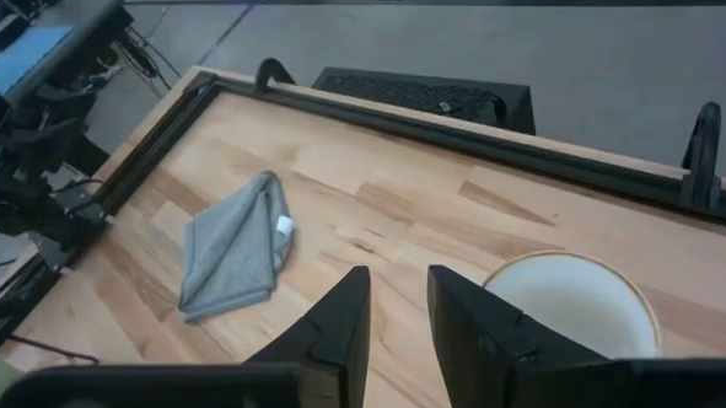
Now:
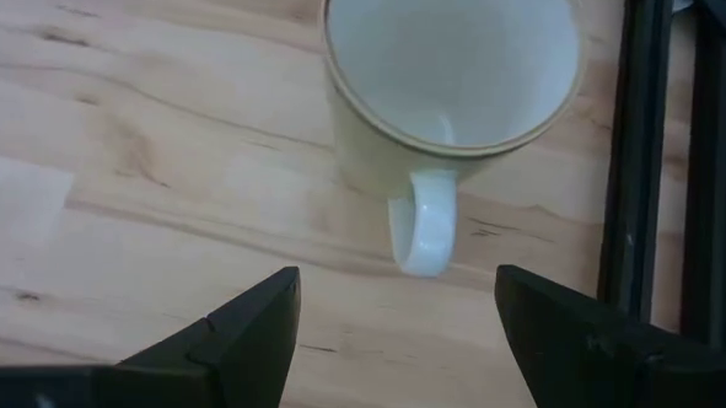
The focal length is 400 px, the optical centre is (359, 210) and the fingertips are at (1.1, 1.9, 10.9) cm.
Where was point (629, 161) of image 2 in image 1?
out of view
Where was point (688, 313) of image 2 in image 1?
out of view
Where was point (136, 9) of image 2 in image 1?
[405, 235]
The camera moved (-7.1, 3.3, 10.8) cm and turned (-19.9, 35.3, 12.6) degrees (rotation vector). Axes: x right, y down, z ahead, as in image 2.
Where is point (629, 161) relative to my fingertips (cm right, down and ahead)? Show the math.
Match in image 1: out of view, so can't triangulate
Depth by eye ≈ 24.6 cm
Right of the camera ≈ 16.8 cm
Down from the camera ≈ -3.1 cm
From the fingertips = (right, down, depth) - fingertips = (16.8, -3.1, 24.6) - (1.1, 1.9, 10.9) = (15.7, -5.0, 13.7) cm
Between the fingers? no
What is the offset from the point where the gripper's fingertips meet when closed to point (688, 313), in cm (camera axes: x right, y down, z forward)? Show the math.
Match in image 1: out of view, so can't triangulate
Depth by eye ≈ 23.9 cm
Right of the camera ≈ 19.9 cm
Down from the camera ≈ 6.3 cm
From the fingertips = (right, down, depth) - fingertips = (19.9, 6.3, 23.9) - (1.1, 1.9, 10.9) = (18.8, 4.4, 13.0) cm
Between the fingers? no
